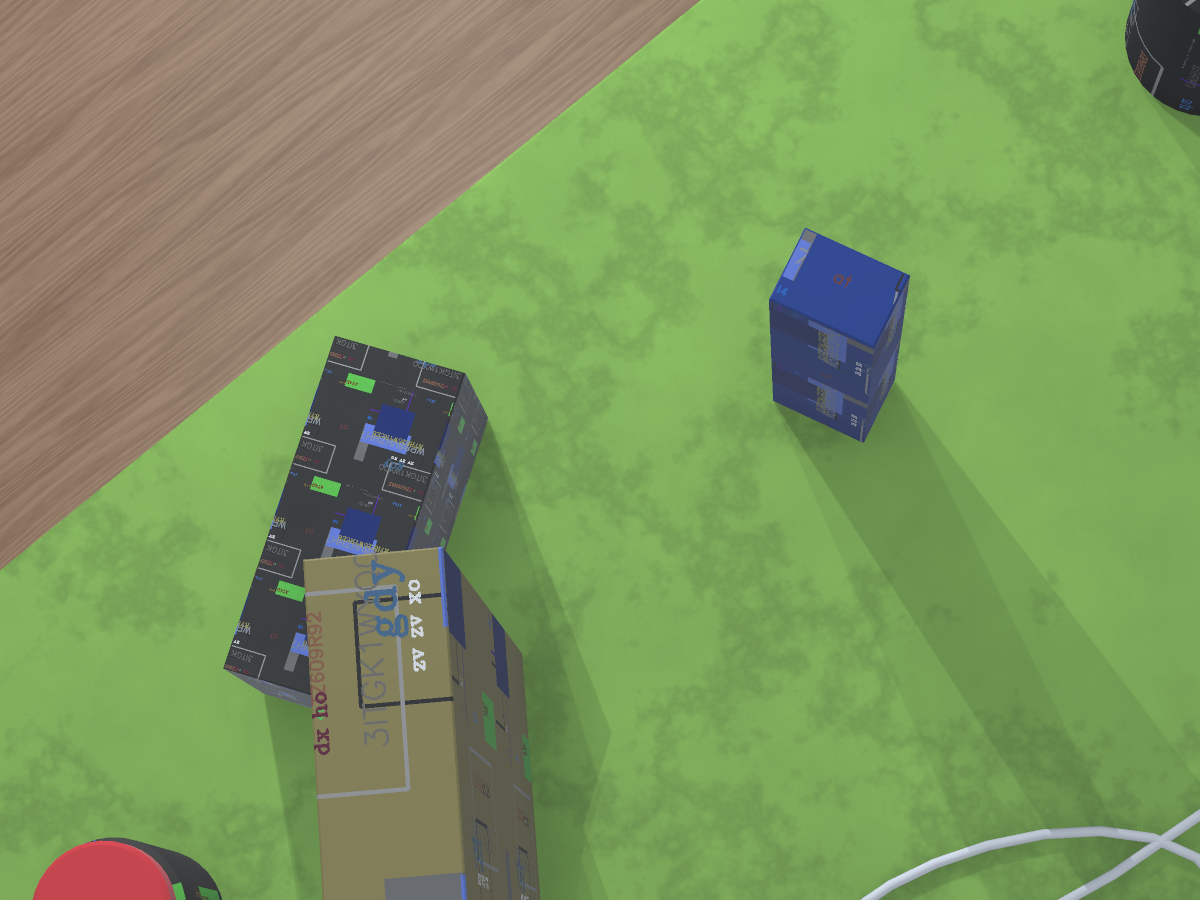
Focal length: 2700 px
Prompt: Is the surface at [88, 874] less than 0.7 metres from the camera? Reply YES or NO.
Response: NO

Prompt: For this image, determine the depth of the surface at [277, 587].
Response: Approximately 1.23 metres.

Prompt: depth from camera for the box at [836, 334]
Response: Around 1.15 metres.

Prompt: If I'm looking through this camera, how far away is the surface at [795, 623]?
Response: About 1.31 metres from the camera.

Prompt: Looking at this photo, what's the depth of the surface at [318, 414]?
Response: It's roughly 1.25 metres from the lens.

Prompt: What distance separates the surface at [1164, 302] from the camera?
Response: About 1.33 metres from the camera.

Prompt: Not the pixel distance, the real one: how far is the box at [836, 334] from the surface at [318, 414]?
Response: Best guess: 0.25 metres.

Prompt: what is distance of the surface at [509, 798] to the camera
Response: Around 1.18 metres.

